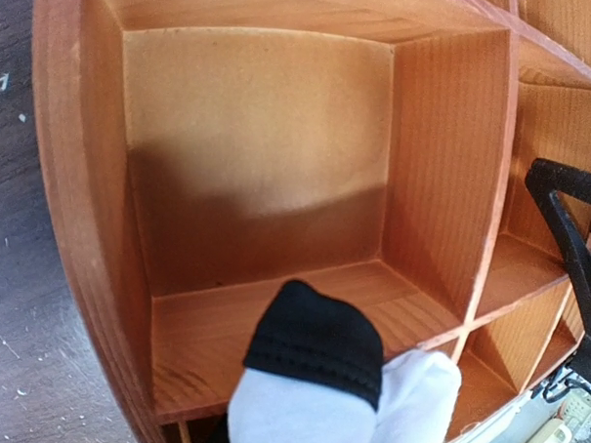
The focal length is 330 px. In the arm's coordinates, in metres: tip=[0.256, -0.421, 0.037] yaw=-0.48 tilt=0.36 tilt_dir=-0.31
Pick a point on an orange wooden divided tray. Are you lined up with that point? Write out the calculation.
Orange wooden divided tray: at (240, 143)
Spot straight below the gripper: (264, 353)
Offset right in the image ≈ -0.004 m
Offset up in the image ≈ 0.076 m
Image right, in the arm's axes = (cos(yaw), sin(yaw)) = (cos(-0.48), sin(-0.48)) = (0.887, -0.462)
Image up, in the arm's axes = (-sin(yaw), cos(yaw)) = (0.462, 0.887)
Move = offset right × image right + offset up × image up = -0.004 × (0.887, -0.462) + 0.076 × (0.462, 0.887) = (0.032, 0.069) m
Goal = tip + move = (0.256, -0.421) + (0.032, 0.069) = (0.288, -0.352) m
Length of the move = √(0.032² + 0.069²) = 0.076 m
Lined up (within 0.02 m)? 0.076 ≥ 0.02, so no
